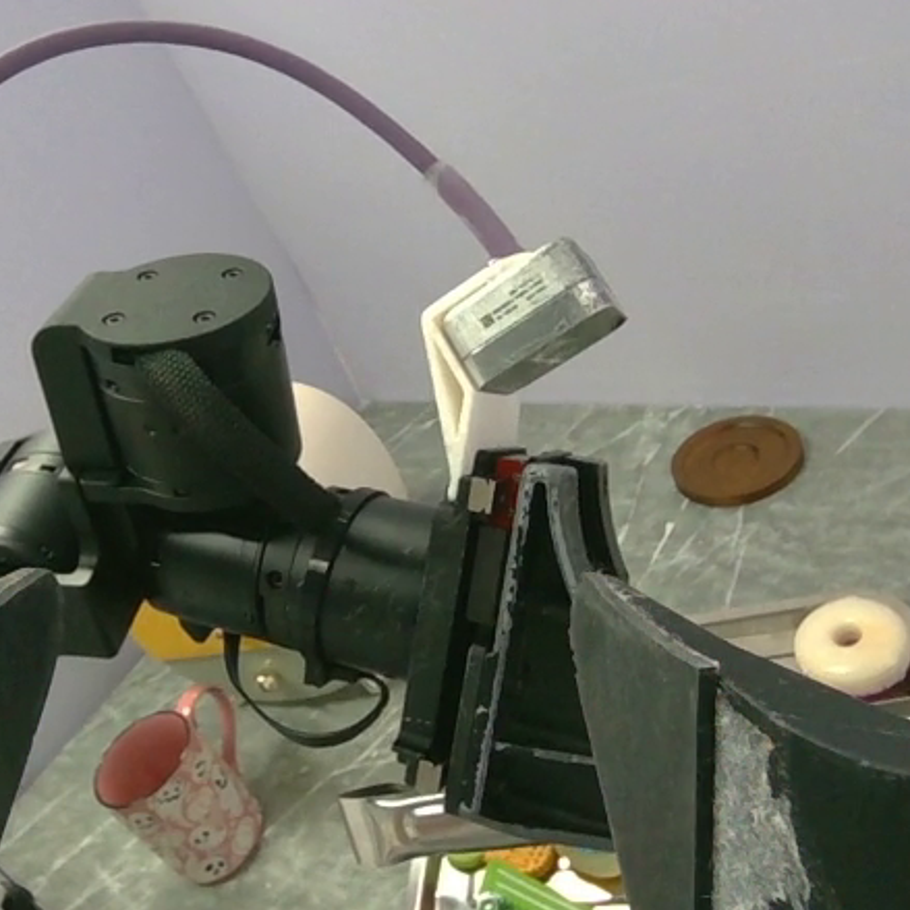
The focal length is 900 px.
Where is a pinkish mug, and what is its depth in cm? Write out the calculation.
Location: (168, 786)
Endpoints: (137, 722), (258, 844)
Apparent size = √((258 − 137)² + (844 − 722)²) = 172 px
Actual size ≈ 13.7 cm
Distance from the camera = focal length × actual size / apparent size = 900 × 13.7 / 172 = 71.7 cm
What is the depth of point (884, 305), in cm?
71.9
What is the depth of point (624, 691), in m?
0.120
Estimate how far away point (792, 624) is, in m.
0.646
